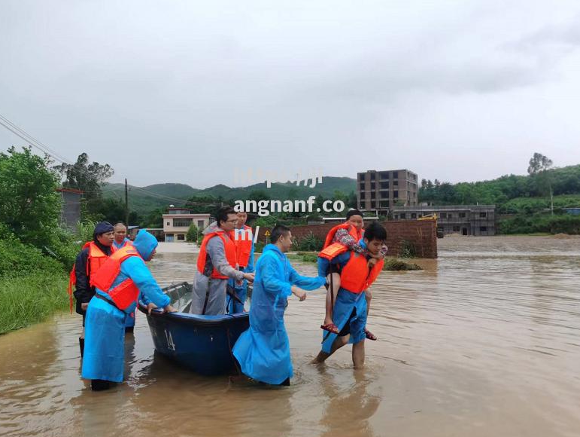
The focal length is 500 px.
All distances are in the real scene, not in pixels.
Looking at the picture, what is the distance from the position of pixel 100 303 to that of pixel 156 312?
67 centimetres

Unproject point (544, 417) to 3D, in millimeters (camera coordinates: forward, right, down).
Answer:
(4241, 2161, 1686)

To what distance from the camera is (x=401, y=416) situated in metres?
4.34

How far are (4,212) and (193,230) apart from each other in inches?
2109

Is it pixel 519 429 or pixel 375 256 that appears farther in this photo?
pixel 375 256

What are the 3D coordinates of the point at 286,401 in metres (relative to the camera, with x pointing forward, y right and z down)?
(4.69, -0.04, 1.72)

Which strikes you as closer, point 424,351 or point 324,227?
point 424,351

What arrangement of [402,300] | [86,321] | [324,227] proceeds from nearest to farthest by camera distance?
[86,321], [402,300], [324,227]

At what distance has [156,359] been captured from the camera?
250 inches

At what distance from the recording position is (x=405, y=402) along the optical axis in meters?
4.66

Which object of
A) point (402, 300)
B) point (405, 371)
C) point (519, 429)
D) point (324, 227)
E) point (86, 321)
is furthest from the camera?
point (324, 227)

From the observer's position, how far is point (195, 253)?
35408mm

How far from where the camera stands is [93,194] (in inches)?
2486

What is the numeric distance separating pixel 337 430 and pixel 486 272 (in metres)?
14.6

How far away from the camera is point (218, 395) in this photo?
487 cm

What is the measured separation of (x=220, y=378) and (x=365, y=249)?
2.11 metres

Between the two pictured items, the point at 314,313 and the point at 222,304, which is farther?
the point at 314,313

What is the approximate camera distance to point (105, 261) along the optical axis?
191 inches

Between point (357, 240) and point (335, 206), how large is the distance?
49.5 metres

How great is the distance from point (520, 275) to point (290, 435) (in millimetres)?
13901

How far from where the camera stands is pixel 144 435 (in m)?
3.96

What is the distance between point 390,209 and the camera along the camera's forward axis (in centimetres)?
7492

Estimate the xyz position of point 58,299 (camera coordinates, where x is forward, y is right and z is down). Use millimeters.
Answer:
(9941, -4621, 1615)
